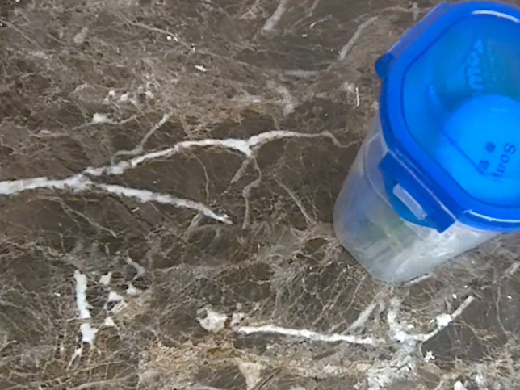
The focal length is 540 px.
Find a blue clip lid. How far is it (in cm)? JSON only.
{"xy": [489, 102], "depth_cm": 19.8}
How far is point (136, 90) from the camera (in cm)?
33.9
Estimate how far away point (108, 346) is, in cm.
30.1
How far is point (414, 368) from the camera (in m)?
0.320
